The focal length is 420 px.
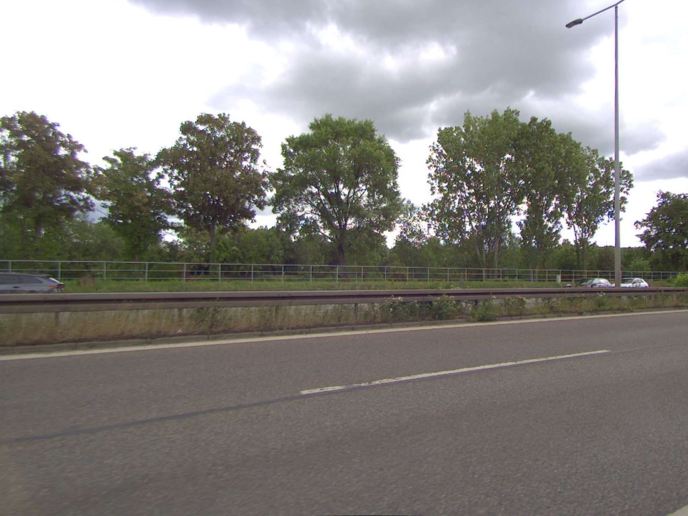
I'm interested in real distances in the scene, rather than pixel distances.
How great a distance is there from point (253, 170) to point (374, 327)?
22528mm

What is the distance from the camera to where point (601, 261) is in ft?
173

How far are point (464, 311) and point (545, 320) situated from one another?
2094 millimetres

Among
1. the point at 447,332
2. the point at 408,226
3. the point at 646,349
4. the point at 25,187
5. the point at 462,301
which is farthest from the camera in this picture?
the point at 408,226

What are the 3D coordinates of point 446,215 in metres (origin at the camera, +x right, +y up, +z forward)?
(11.17, 4.41, 45.21)

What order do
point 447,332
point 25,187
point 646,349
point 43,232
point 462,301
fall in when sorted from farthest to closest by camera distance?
point 43,232, point 25,187, point 462,301, point 447,332, point 646,349

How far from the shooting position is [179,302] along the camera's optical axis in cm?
837

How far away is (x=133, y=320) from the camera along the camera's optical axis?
8.02m

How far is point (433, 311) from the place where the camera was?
35.2ft

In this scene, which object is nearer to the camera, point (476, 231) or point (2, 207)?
point (2, 207)

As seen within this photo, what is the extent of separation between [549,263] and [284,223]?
3325 centimetres

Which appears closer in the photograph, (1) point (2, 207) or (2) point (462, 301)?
(2) point (462, 301)

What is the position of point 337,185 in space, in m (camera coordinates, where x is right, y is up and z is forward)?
(-0.51, 5.86, 35.74)

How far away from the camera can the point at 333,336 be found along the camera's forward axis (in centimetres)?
801

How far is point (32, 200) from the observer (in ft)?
87.0

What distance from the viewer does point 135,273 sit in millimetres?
30012

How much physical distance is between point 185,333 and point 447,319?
614 cm

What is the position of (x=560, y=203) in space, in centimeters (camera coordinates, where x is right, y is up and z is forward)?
(2517, 612, 4763)

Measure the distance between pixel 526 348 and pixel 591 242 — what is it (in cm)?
4864

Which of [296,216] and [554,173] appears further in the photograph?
[554,173]

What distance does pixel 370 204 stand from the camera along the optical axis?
3631 cm

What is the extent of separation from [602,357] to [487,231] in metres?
40.3

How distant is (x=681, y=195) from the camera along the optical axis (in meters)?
56.7
